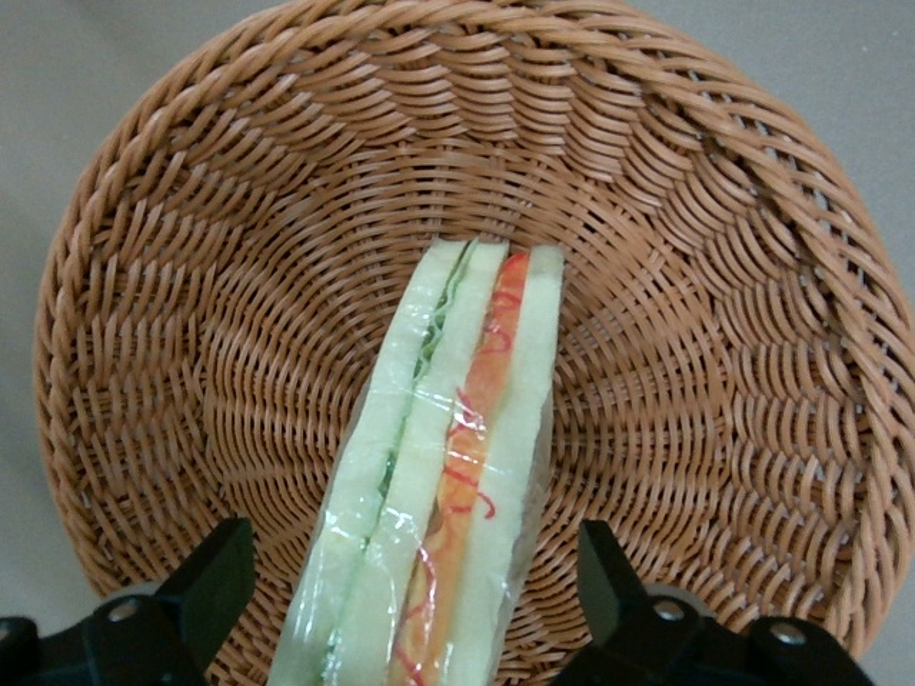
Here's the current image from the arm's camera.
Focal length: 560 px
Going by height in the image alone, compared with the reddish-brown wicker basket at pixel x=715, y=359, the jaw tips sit lower.
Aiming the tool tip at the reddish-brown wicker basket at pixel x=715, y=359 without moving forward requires 104 millimeters right and 43 millimeters up.
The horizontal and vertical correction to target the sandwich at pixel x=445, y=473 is 8 millimeters right and 25 millimeters up.
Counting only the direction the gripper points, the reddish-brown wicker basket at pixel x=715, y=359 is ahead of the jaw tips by 42 millimeters.
